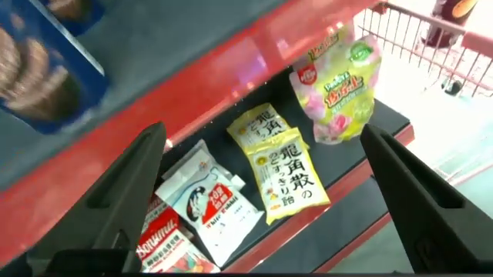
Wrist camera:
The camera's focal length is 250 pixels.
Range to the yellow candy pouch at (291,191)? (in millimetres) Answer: The camera is 515mm from the yellow candy pouch at (291,191).
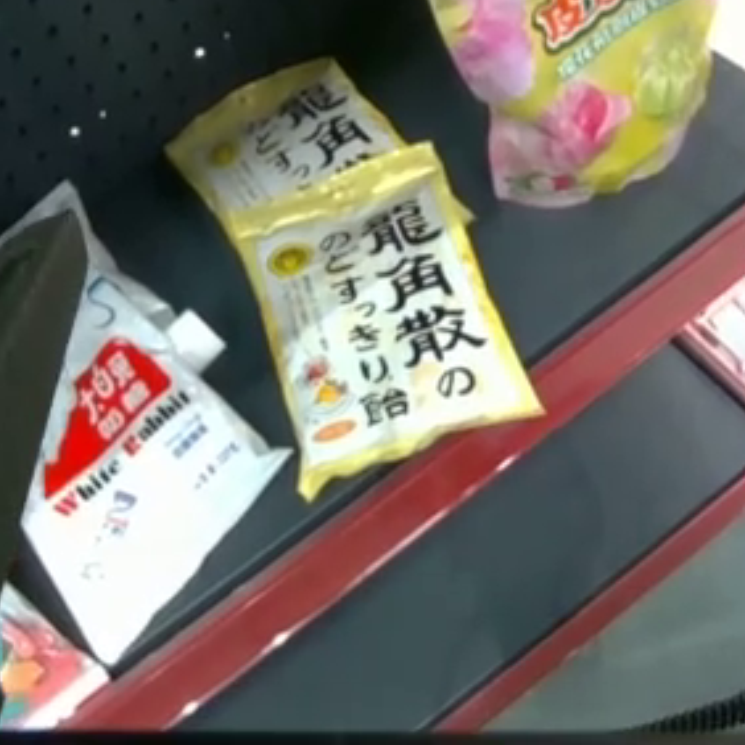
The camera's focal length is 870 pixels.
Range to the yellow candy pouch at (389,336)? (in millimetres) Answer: The camera is 471mm from the yellow candy pouch at (389,336).
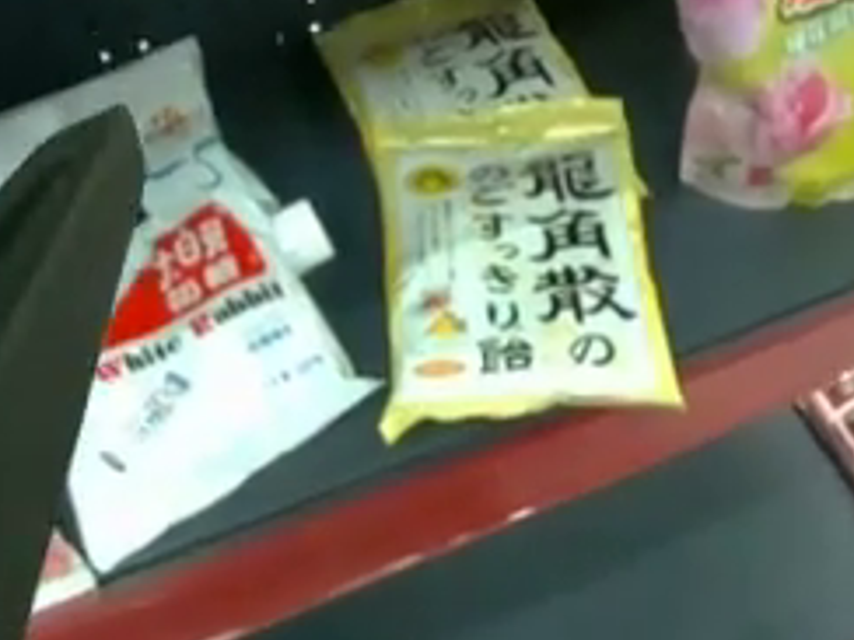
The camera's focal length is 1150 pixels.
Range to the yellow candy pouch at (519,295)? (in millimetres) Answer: The camera is 530mm from the yellow candy pouch at (519,295).
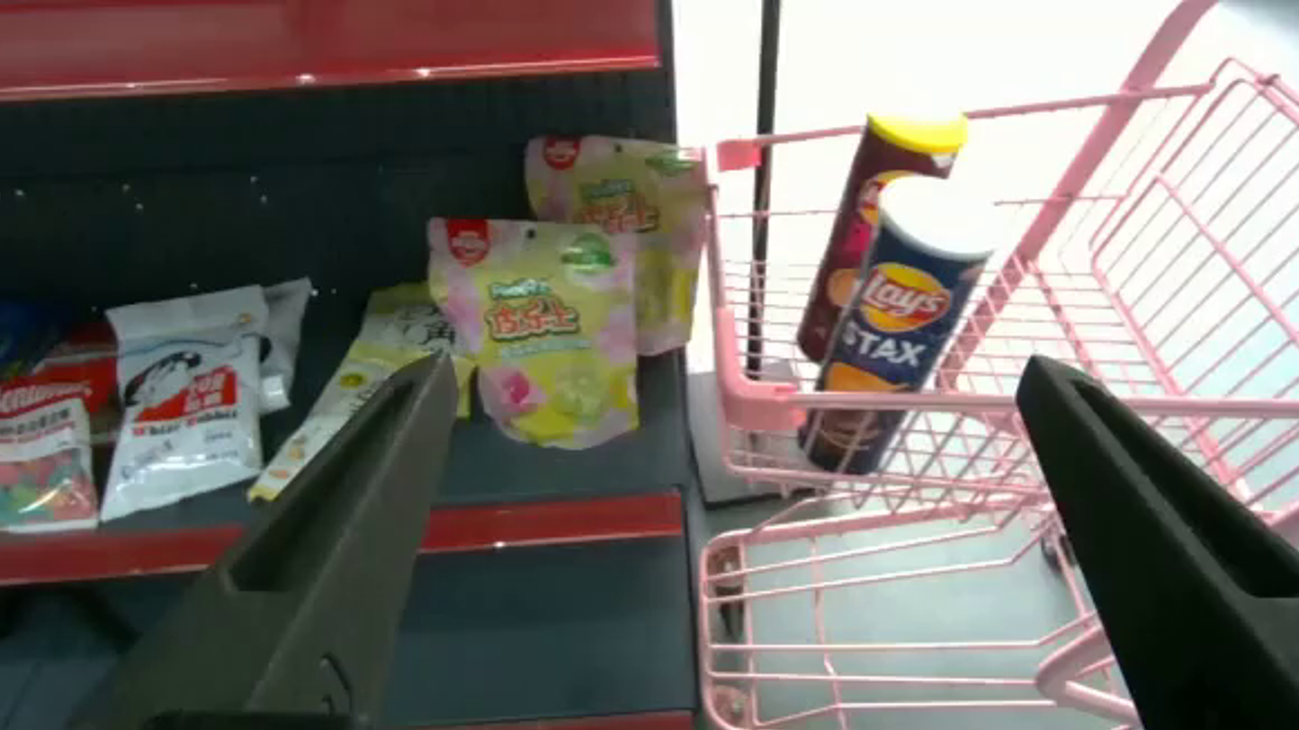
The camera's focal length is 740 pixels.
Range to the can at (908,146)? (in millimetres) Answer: The camera is 462mm from the can at (908,146).
